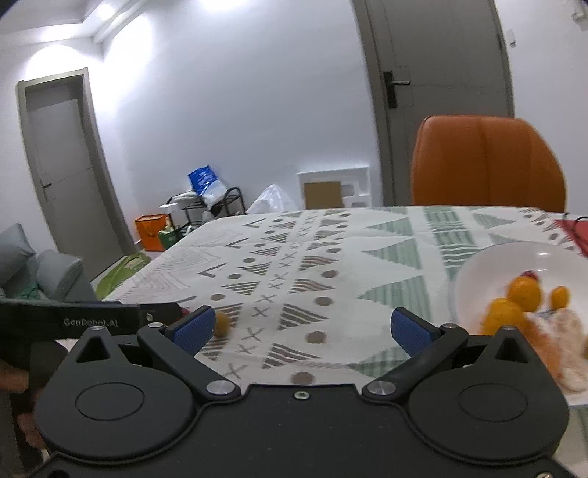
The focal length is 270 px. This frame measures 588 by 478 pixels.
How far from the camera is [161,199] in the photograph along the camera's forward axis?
2.263 meters

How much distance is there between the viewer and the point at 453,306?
0.186 meters

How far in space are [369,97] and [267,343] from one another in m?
1.562

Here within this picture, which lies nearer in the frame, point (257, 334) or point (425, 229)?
point (257, 334)

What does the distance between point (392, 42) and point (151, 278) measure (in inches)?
64.46

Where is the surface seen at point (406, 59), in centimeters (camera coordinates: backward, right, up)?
(-122.7, 59.3, 104.7)

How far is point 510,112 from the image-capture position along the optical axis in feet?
3.726

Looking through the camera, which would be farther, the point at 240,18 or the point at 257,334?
the point at 240,18

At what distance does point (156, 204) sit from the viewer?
2.311 m

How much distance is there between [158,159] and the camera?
6.814 feet

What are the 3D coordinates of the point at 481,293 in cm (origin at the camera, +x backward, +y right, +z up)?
(-21.4, 16.8, -4.7)

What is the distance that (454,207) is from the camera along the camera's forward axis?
0.428m

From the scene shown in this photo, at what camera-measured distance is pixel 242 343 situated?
24.8cm

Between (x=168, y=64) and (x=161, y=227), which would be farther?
(x=161, y=227)

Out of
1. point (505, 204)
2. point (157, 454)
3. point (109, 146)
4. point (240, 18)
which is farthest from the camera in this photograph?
point (109, 146)

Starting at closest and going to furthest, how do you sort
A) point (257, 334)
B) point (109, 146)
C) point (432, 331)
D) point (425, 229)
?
point (432, 331), point (257, 334), point (425, 229), point (109, 146)

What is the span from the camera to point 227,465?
0.034m

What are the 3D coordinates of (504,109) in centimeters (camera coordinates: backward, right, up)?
(-114.3, 119.5, 78.8)

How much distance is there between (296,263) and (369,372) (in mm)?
188

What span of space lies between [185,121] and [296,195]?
1.057 m

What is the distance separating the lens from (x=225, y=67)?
5.081 ft

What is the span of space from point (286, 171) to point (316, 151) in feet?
0.825

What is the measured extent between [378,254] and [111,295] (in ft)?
1.371
